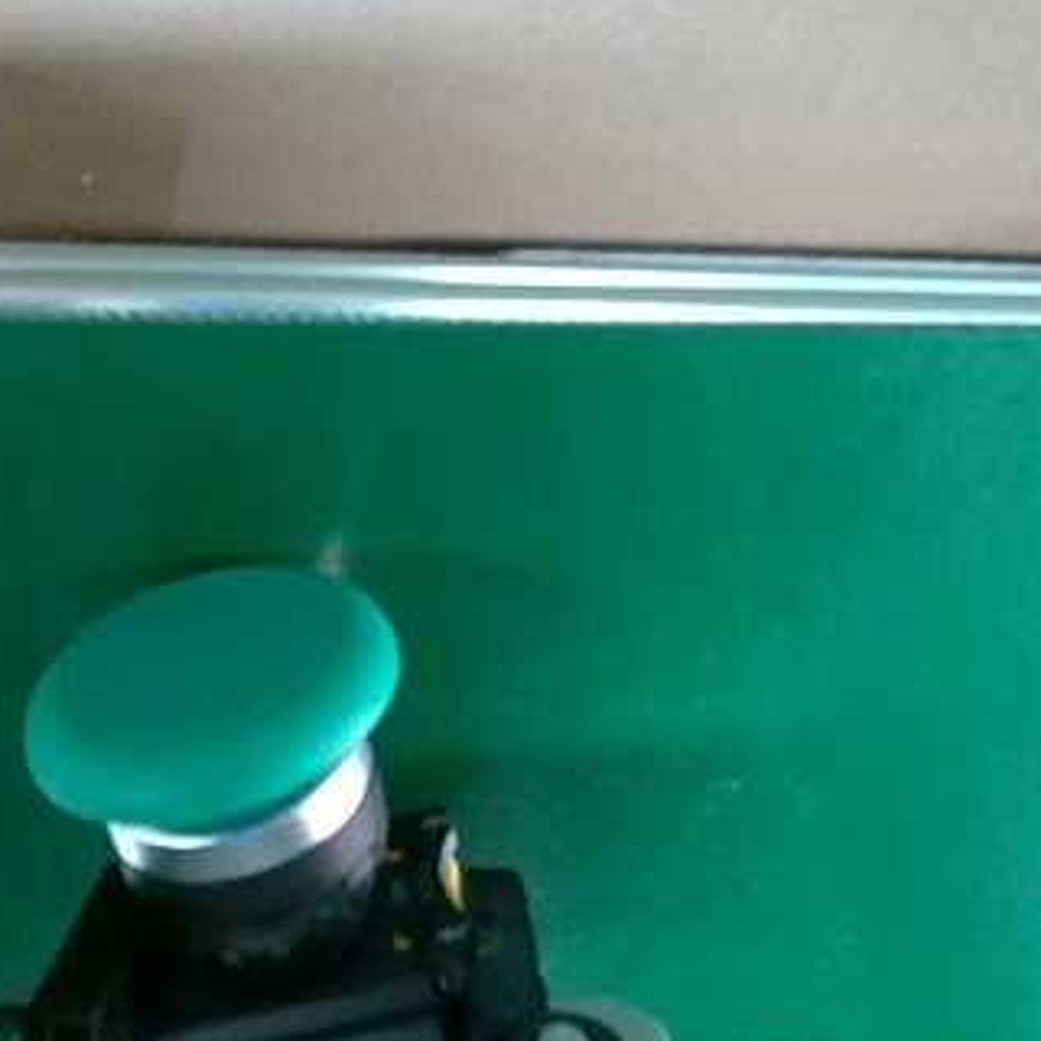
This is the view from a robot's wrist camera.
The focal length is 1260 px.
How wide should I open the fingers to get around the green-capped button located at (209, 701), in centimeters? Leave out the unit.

3.9

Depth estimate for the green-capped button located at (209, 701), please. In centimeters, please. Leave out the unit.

12.7

